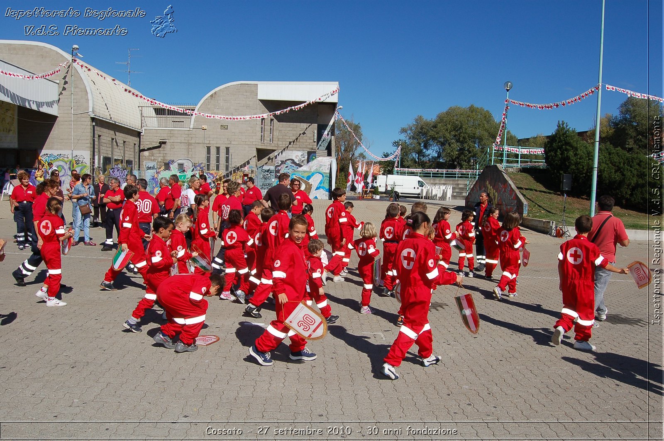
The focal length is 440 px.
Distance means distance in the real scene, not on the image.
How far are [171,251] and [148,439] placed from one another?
3169 millimetres

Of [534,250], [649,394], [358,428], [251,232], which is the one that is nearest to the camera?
[358,428]

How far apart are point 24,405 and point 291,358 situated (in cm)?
250

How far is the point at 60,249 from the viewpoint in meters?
7.00

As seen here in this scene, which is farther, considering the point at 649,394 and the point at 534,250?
the point at 534,250

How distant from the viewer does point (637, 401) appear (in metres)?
4.29

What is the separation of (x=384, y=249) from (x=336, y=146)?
47.5m

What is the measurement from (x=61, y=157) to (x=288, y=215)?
23.1 meters

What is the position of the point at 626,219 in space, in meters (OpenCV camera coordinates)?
(13.99, -0.03, 20.98)

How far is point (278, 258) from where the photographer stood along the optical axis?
4.72m

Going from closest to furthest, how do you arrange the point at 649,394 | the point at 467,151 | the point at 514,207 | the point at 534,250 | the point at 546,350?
the point at 649,394, the point at 546,350, the point at 534,250, the point at 514,207, the point at 467,151

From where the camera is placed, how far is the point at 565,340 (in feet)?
19.8

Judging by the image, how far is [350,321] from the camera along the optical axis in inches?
260

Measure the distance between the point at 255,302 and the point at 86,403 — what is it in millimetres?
2536

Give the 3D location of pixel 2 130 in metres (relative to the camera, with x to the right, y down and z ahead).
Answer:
(-17.43, -4.78, 23.38)

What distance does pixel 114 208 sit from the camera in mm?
10422

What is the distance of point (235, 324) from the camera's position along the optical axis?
6.23m

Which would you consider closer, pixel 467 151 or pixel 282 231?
pixel 282 231

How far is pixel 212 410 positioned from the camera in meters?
3.81

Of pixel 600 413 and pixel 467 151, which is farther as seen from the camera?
pixel 467 151

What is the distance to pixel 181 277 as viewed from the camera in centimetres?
506

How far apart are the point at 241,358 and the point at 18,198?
8.98 meters

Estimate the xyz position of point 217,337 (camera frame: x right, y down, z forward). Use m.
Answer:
(-1.45, 1.49, 5.61)
